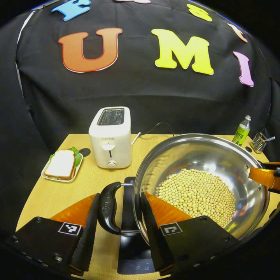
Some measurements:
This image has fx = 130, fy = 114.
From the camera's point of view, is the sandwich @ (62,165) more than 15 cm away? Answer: yes
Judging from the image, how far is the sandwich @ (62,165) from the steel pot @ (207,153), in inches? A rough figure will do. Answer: It comes to 17 in.
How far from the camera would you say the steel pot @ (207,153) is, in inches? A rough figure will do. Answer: It's roughly 10 in from the lens.
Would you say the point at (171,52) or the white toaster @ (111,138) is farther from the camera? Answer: The point at (171,52) is deeper.
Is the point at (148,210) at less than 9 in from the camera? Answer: yes
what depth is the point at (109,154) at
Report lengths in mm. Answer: Depth: 361 mm.
